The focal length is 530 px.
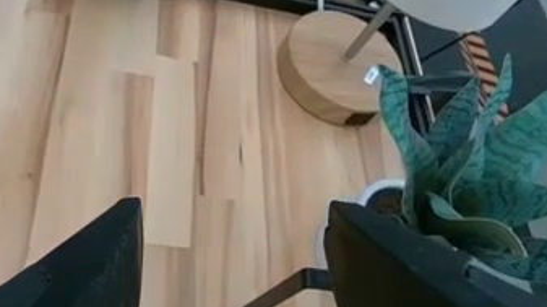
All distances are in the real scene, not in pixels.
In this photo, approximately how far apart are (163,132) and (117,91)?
6.1 centimetres

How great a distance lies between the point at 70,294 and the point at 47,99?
451mm

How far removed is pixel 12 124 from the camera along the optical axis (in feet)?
1.455

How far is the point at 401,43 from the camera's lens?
671mm

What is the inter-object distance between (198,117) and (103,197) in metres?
0.131

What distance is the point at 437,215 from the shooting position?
0.356 m

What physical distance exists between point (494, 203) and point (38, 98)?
0.387 m

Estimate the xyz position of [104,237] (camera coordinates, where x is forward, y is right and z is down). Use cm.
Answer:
(8.2, -2.7, 1.4)

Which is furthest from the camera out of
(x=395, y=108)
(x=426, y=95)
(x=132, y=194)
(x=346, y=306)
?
(x=426, y=95)

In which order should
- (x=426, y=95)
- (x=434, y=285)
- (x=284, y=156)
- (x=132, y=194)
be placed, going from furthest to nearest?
1. (x=426, y=95)
2. (x=284, y=156)
3. (x=132, y=194)
4. (x=434, y=285)

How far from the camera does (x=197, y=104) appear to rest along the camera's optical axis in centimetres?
53.3

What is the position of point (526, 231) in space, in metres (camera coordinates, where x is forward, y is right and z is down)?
(0.378, 0.164, 0.051)

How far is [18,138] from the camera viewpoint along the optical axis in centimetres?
43.9

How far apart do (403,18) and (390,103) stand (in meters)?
0.391

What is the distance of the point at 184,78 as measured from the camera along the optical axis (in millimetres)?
541

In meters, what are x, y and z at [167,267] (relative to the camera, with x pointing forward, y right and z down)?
(0.442, -0.090, 0.096)

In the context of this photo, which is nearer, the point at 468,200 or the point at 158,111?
the point at 468,200

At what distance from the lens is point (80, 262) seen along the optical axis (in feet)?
0.238

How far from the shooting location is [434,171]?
1.340ft

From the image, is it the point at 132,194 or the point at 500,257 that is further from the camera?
the point at 132,194

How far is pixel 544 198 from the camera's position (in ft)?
1.193

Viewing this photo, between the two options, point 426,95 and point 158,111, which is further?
point 426,95

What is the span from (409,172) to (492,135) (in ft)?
0.238
